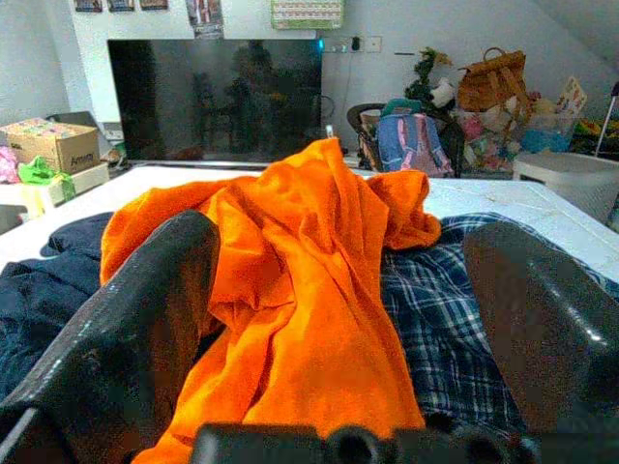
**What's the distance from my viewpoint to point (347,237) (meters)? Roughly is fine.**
Depth: 0.20 m.

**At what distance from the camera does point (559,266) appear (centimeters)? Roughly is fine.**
Point (559,266) sits about 8 cm away.

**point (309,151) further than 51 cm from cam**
No.

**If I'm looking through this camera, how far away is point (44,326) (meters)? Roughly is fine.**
0.24 m or so.

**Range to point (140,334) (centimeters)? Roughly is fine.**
Its depth is about 6 cm.

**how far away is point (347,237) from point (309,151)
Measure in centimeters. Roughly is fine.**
approx 8 cm

